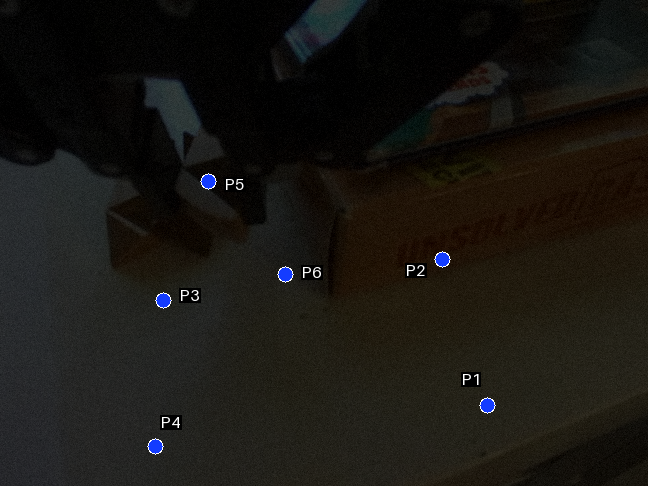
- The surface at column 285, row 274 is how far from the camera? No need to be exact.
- Depth: 210 mm.
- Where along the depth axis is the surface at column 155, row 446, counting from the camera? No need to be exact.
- I'd estimate 163 mm.
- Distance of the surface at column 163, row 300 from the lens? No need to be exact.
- Looks like 201 mm.
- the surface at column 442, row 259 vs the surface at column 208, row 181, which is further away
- The surface at column 442, row 259, it's more distant.
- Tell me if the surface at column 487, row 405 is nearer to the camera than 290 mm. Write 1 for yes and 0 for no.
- 1
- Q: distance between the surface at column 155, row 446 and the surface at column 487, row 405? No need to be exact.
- About 114 mm.
